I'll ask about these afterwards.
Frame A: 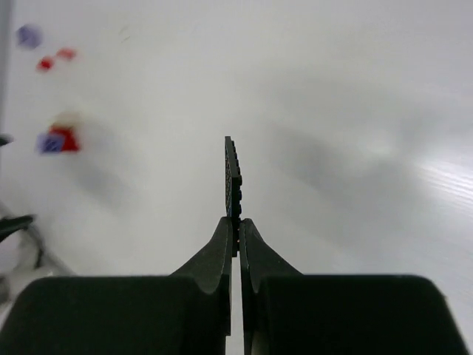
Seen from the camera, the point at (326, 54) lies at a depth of 31 cm.
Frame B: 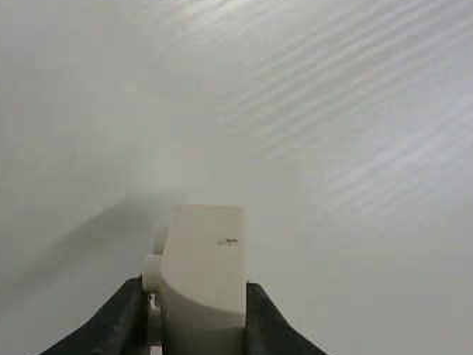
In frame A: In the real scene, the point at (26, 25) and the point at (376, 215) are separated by 74 cm, point to point.
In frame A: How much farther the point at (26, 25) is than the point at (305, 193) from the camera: 25 cm.
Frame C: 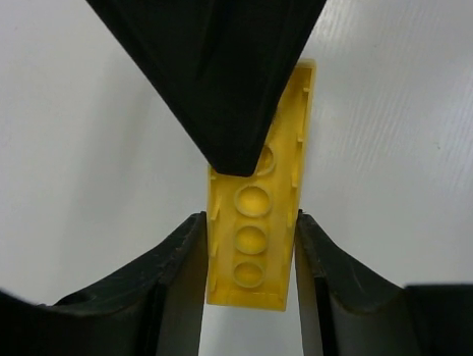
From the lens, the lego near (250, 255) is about 14 cm away.
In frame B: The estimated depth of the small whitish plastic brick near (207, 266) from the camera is 12 cm.
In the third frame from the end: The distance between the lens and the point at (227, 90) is 38 cm.
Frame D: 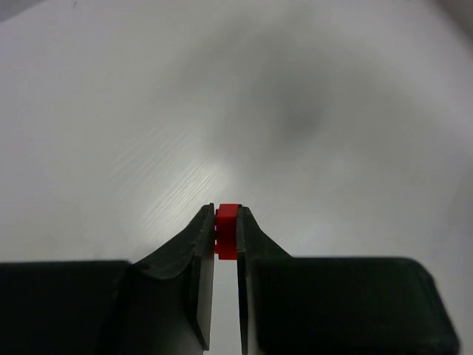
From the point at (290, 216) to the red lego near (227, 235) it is 21 cm.
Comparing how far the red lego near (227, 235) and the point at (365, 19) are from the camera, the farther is the point at (365, 19).
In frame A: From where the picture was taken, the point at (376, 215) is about 30 cm away.
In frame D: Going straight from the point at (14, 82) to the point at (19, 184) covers 10 cm.
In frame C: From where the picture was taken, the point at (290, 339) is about 33 cm away.
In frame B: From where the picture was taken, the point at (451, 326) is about 22 cm away.
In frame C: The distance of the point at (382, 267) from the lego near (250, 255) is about 21 cm.
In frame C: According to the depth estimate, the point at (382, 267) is 32 cm from the camera.
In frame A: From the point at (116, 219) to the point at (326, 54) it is 42 cm.
